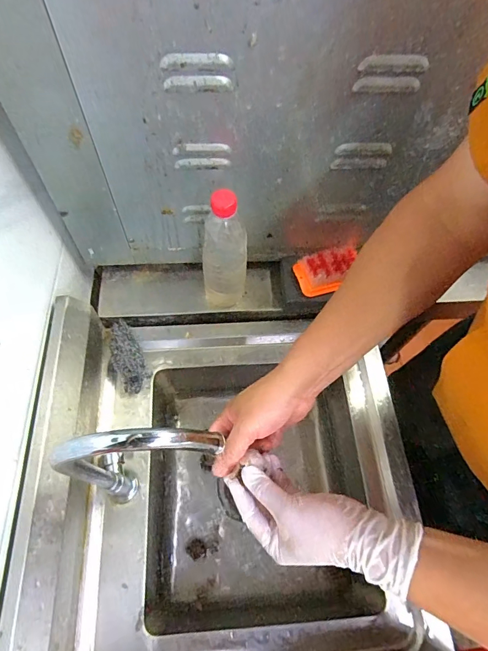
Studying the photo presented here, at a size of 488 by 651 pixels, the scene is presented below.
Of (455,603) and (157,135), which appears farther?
(157,135)

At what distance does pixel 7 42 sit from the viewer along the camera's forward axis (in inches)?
13.90

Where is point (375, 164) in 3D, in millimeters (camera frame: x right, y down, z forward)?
(173, -211, 506)

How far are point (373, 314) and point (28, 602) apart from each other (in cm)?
46.6

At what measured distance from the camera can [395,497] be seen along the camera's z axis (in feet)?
1.808

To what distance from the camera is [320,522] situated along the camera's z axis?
36.6 cm

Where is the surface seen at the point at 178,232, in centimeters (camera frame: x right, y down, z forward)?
(-10.2, -14.4, 59.9)

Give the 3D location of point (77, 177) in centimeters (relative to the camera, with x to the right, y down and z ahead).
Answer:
(-21.3, -18.9, 49.4)

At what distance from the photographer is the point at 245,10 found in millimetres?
346

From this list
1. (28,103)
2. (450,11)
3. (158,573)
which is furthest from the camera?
(158,573)

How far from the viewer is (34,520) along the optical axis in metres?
0.427

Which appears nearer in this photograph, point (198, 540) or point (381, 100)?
point (381, 100)

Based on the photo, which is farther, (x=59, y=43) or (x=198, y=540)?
(x=198, y=540)

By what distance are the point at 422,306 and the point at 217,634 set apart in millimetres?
465

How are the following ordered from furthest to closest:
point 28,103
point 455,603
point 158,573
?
point 158,573 → point 28,103 → point 455,603

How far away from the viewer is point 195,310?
0.657 metres

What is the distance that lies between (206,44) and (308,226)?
0.958 ft

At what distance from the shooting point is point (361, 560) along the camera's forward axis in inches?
13.78

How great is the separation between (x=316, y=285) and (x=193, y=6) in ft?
1.246

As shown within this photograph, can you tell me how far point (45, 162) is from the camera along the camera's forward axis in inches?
18.48

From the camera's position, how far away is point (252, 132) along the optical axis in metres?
0.454

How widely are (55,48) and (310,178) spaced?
0.315m

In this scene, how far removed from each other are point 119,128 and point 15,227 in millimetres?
181
